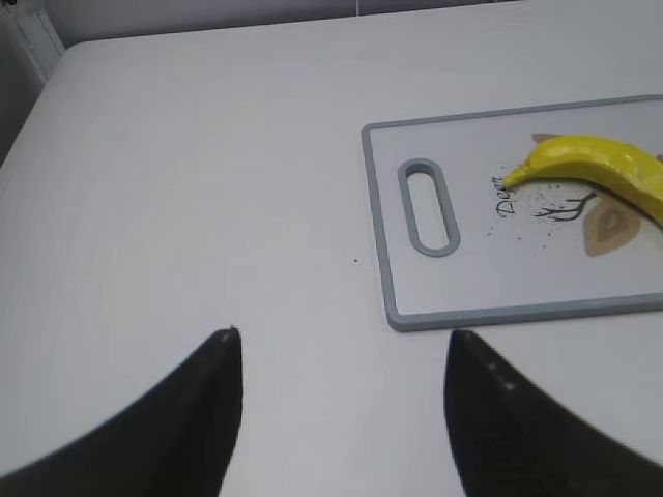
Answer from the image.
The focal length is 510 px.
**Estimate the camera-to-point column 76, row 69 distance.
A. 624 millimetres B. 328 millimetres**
A. 624 millimetres

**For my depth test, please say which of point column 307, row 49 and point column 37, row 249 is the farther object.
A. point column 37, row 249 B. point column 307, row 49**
B. point column 307, row 49

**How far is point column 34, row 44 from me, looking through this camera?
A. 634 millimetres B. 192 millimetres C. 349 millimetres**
A. 634 millimetres

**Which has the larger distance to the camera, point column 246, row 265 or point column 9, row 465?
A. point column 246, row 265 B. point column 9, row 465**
A. point column 246, row 265

